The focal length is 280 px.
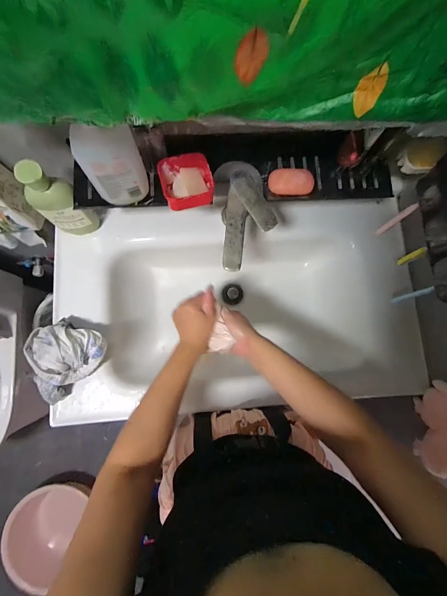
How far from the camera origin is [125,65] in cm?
19.4

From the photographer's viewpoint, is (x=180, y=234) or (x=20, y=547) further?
(x=20, y=547)

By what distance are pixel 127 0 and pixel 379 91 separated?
22.2cm

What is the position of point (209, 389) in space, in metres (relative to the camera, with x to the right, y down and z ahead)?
(-0.030, 0.199, 0.615)

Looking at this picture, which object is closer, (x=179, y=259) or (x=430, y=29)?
(x=430, y=29)

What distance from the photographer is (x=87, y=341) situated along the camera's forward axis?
55.0cm

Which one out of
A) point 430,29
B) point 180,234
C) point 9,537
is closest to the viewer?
point 430,29

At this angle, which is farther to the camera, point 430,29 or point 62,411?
point 62,411

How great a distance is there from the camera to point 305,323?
761mm

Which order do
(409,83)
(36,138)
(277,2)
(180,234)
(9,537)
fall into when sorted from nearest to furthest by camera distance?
(277,2) → (409,83) → (36,138) → (180,234) → (9,537)

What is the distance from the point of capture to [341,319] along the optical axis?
718mm

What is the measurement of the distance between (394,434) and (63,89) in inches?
33.55

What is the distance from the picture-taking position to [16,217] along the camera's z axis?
57.6 centimetres

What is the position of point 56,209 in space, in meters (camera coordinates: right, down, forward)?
(-0.312, -0.166, 0.525)

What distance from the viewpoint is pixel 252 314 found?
31.27 inches

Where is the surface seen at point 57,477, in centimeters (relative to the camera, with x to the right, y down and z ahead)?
(-82.9, 89.7, 140.4)

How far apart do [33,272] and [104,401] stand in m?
0.67

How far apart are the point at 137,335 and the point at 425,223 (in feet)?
2.05

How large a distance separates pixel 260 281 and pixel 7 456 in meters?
1.50

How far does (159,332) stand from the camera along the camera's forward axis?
731 mm

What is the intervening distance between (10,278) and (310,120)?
1.06m

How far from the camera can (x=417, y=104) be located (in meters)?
0.26

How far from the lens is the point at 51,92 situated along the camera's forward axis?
8.04 inches
